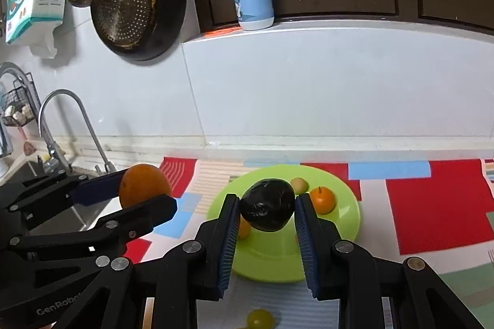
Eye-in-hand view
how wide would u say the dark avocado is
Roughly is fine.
3 cm
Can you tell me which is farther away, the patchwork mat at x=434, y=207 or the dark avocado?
the patchwork mat
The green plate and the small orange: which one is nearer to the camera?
the green plate
